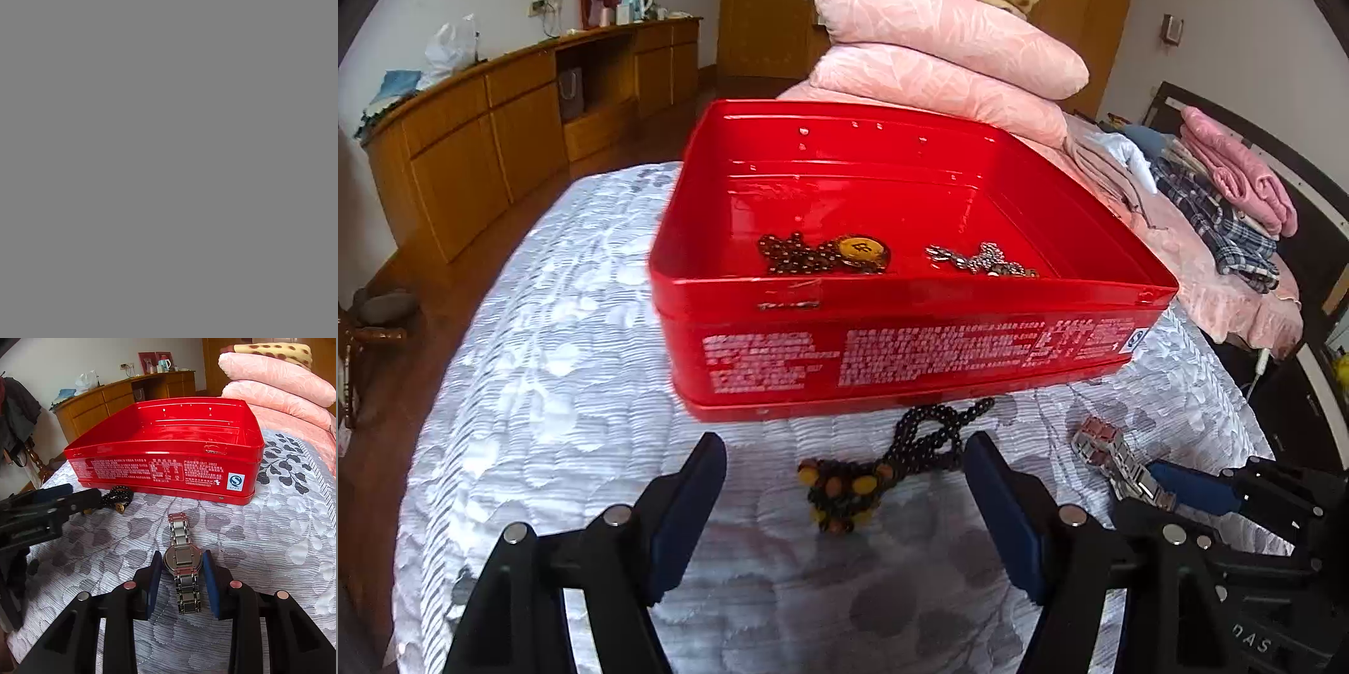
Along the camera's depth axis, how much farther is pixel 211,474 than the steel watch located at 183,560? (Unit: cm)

2.8 cm more distance.

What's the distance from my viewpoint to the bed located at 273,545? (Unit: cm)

Estimated at 11.7 cm.

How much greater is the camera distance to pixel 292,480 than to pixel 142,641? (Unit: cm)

By about 8.0 cm.

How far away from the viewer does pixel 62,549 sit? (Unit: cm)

Its depth is about 15.3 cm.

